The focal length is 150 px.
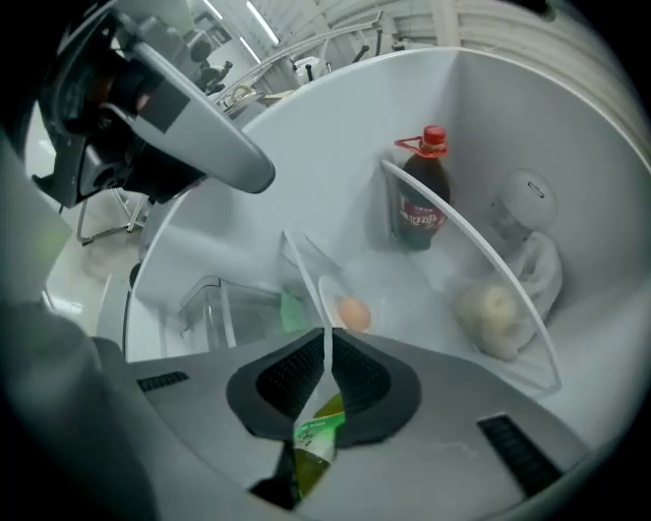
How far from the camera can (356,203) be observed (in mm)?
276

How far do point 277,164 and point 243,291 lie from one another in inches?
10.57

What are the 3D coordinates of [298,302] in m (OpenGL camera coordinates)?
(-0.077, -0.126, -0.407)

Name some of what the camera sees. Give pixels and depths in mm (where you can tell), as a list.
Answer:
- clear bag (498, 310)
- dark bottle (419, 205): 222 mm

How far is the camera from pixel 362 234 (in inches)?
14.61

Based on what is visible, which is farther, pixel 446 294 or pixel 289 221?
pixel 446 294

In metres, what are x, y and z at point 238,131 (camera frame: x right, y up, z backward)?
(-0.038, 0.054, -0.050)

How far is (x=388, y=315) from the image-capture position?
37.9 centimetres

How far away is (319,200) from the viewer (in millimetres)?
237

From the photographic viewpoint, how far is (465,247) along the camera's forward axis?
338 mm

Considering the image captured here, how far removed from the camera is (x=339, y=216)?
28.4 centimetres

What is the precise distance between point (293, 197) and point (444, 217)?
0.862ft

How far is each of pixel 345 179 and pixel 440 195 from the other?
14.9 cm

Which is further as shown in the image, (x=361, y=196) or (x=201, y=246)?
(x=361, y=196)

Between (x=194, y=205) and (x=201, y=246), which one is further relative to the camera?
(x=201, y=246)

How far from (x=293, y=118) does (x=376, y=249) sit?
15.58 inches

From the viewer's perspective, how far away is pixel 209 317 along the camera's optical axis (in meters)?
0.206

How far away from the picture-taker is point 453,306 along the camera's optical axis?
31.1 centimetres
